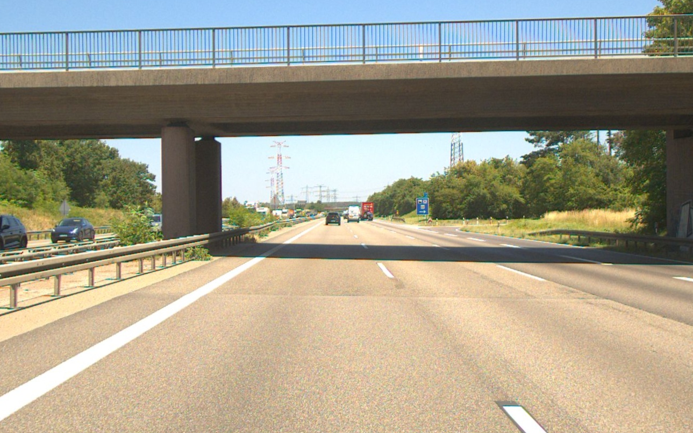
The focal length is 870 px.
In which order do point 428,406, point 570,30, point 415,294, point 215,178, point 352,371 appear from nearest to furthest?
1. point 428,406
2. point 352,371
3. point 415,294
4. point 570,30
5. point 215,178

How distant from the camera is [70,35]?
2940 cm

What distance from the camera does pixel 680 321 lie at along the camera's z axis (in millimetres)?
13044

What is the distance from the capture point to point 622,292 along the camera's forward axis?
18141mm

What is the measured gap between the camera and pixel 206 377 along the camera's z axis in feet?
26.5

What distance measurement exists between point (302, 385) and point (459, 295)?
9.77 metres

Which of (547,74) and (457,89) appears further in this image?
(457,89)

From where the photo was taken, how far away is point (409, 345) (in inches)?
404

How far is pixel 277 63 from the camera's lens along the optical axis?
2881 cm

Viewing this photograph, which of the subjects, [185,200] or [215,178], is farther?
[215,178]

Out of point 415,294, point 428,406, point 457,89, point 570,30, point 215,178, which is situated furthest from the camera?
point 215,178

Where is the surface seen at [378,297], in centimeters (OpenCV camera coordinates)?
(61, 145, 1633)

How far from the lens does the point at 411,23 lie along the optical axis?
28.2 meters

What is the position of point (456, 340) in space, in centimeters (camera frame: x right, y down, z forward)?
(136, 146, 1067)

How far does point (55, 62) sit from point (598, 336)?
2343cm

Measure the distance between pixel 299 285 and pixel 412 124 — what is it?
20105 millimetres

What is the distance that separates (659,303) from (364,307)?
5.59m

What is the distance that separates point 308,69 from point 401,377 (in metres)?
24.6

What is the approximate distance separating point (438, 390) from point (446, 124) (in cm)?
3054

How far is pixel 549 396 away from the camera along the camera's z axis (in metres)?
7.37

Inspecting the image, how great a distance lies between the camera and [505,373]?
8.47 metres

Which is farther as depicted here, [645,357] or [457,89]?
[457,89]

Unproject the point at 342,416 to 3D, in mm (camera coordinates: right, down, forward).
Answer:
(-32, 1456, 6648)
